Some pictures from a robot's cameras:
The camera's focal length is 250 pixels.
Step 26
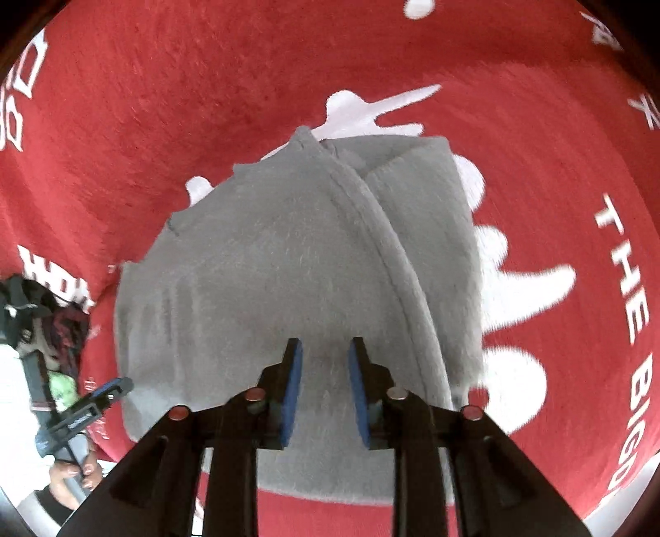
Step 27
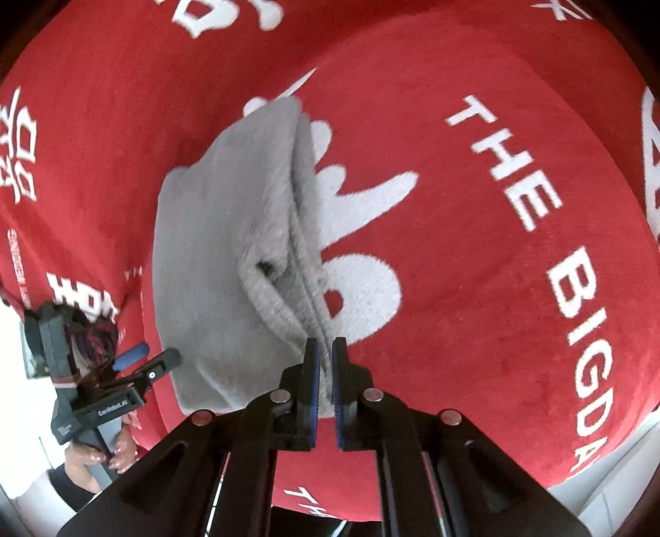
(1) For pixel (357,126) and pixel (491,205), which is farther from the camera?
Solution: Pixel (357,126).
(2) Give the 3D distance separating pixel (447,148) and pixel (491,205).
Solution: About 4.5 centimeters.
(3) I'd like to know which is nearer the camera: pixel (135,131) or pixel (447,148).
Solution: Pixel (447,148).
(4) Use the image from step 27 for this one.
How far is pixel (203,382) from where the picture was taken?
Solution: About 18.5 centimeters.
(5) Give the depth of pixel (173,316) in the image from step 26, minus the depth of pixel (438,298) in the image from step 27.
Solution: 9.1 centimeters.
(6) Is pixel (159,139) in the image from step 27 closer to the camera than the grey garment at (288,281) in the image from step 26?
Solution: No.
